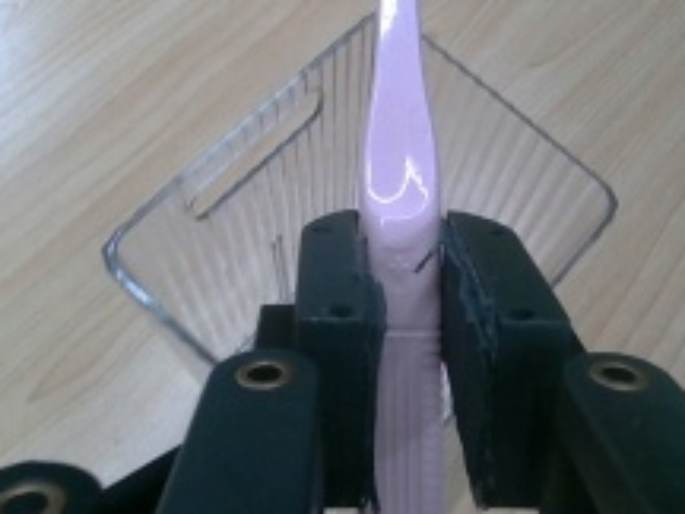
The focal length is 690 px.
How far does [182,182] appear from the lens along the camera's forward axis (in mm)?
176

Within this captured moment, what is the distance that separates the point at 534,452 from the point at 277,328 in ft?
0.119

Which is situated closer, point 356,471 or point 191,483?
point 191,483

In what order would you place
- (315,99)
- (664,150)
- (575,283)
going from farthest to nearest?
(664,150) → (575,283) → (315,99)

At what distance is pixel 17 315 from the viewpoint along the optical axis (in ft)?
0.915

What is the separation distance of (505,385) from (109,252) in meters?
0.115

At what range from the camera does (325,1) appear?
36.0 centimetres

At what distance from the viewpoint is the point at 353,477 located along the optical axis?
83 mm

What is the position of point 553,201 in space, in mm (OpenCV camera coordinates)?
(64, -17, 208)

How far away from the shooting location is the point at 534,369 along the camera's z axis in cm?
7.9

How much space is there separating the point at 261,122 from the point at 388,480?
4.66 inches

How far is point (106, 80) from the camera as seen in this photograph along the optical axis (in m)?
0.333

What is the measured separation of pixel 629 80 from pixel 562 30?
44 millimetres

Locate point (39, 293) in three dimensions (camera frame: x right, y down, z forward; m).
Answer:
(-0.124, 0.015, 0.283)

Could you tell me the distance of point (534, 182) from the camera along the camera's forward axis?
0.688 feet

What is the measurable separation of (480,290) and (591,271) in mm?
230

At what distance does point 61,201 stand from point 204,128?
0.233ft

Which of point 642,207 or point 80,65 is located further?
point 80,65

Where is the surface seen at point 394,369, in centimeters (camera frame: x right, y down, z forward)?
(0.8, 1.6, 9.8)

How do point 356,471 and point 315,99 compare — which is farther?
point 315,99

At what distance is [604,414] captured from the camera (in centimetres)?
6.9

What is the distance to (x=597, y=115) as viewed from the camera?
0.335 metres

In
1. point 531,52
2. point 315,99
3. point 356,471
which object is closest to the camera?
point 356,471
